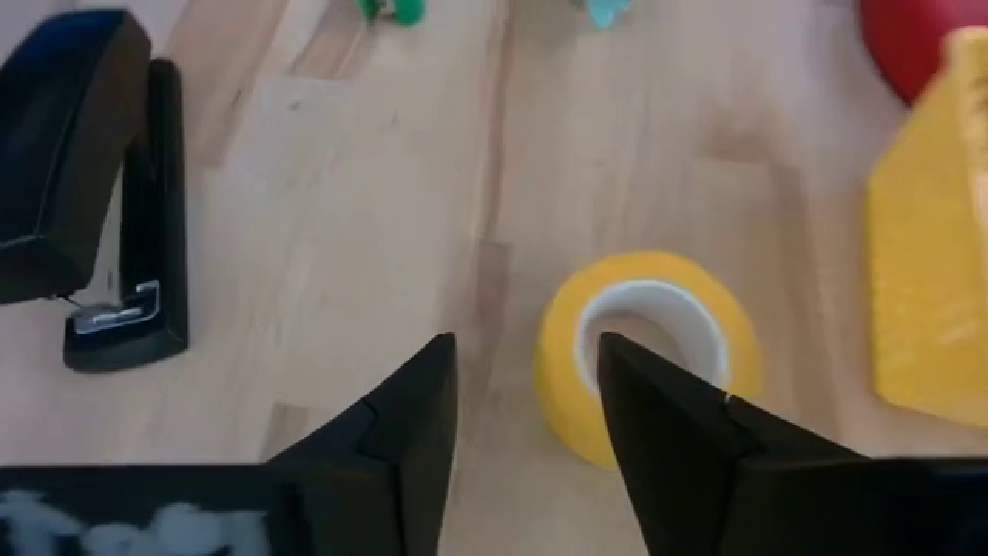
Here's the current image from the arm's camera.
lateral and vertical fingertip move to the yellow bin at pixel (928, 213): right: 12cm and up: 2cm
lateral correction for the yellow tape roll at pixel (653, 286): right
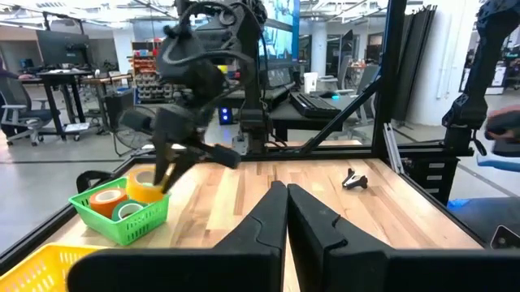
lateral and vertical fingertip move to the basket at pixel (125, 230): left: 23cm and down: 21cm
